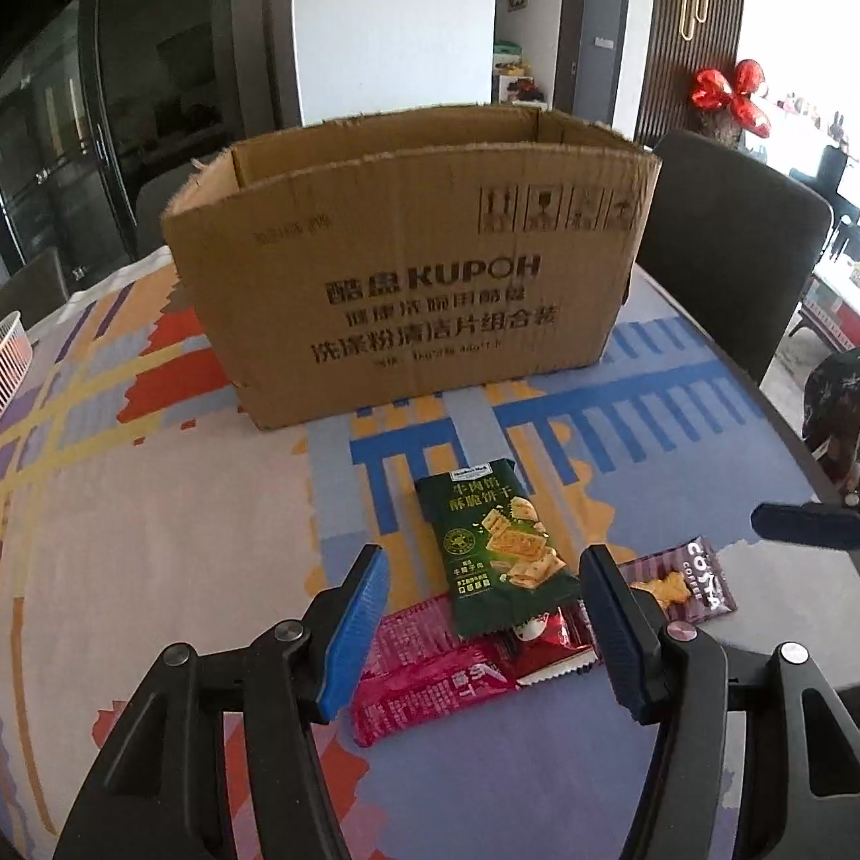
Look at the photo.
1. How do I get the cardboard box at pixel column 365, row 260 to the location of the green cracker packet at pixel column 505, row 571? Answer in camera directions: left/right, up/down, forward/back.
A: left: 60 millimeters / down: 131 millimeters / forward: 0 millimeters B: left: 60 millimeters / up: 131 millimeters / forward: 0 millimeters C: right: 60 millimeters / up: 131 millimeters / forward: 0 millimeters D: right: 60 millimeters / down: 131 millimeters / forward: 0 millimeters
D
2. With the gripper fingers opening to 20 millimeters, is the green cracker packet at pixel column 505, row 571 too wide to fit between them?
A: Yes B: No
A
